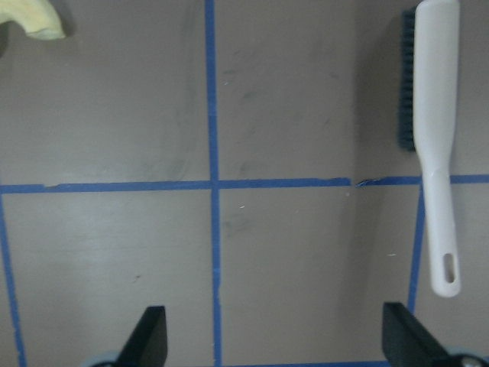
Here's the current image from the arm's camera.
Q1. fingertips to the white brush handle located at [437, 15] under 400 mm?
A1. Yes.

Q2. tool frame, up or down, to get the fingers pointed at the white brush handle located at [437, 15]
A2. Up.

